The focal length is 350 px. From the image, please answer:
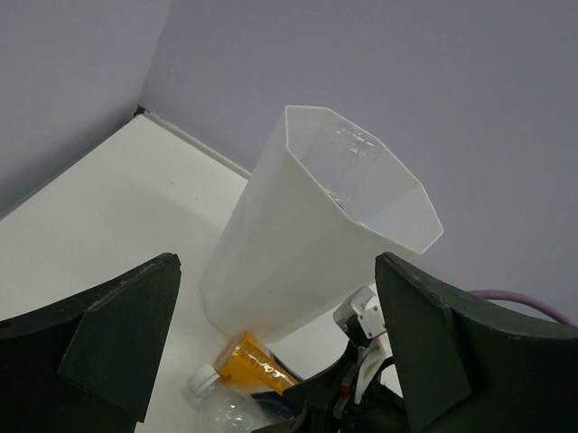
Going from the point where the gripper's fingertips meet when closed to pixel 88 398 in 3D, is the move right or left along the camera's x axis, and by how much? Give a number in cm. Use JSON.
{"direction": "left", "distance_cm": 4.2}

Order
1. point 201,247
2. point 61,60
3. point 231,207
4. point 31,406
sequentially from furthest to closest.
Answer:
point 231,207, point 201,247, point 61,60, point 31,406

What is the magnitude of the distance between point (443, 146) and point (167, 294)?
2.183 ft

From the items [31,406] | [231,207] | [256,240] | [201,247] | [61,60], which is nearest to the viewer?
[31,406]

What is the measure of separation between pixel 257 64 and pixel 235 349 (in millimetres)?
493

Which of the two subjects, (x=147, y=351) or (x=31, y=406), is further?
(x=147, y=351)

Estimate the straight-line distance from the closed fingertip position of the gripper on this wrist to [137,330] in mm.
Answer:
61

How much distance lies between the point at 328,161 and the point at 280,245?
0.578ft

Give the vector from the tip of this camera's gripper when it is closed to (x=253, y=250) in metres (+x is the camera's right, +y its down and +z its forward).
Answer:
(-0.035, 0.015, 0.231)

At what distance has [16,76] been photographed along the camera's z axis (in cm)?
36.2

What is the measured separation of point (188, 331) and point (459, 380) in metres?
0.428

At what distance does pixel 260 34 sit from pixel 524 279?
0.808 metres

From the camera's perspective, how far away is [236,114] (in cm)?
70.8

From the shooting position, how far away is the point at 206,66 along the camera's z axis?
65.9cm

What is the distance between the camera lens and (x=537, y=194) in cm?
70.7

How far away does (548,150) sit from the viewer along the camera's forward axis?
65.1 cm

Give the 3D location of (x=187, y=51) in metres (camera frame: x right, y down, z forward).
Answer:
(-0.193, -0.314, 0.649)

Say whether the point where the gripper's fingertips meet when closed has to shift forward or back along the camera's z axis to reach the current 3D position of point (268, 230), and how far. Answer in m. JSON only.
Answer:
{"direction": "forward", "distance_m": 0.206}

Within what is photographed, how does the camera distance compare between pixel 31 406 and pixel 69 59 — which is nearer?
pixel 31 406

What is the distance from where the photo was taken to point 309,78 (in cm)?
64.2

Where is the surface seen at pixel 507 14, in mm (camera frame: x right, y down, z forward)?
(330, -317, 536)

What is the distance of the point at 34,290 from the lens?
0.390 meters

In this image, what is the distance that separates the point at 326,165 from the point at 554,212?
0.557 meters

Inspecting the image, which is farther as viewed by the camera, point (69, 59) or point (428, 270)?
point (428, 270)

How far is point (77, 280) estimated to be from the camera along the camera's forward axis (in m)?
0.422

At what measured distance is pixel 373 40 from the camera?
587 mm

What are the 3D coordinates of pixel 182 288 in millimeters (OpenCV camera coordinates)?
(-153, 94, 495)
